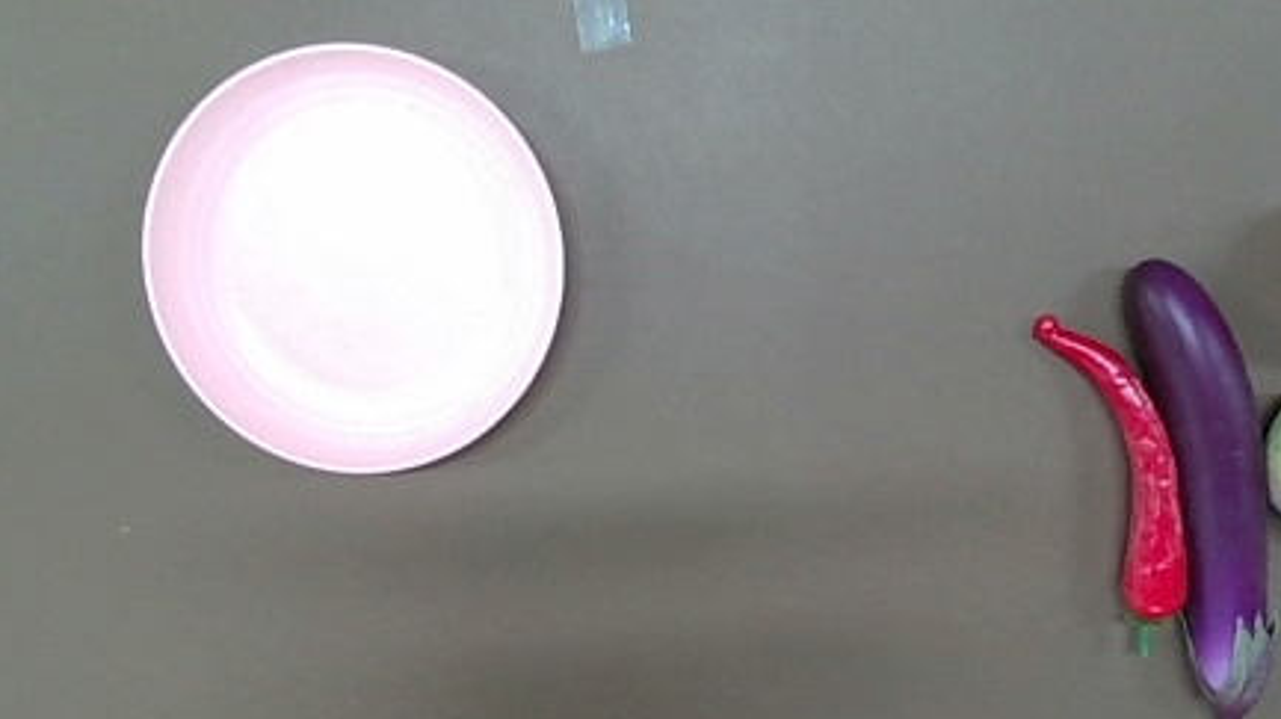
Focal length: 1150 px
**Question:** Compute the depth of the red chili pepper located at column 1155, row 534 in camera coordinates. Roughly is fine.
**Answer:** About 55 centimetres.

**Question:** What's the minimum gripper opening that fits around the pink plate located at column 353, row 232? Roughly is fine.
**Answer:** About 20 centimetres.

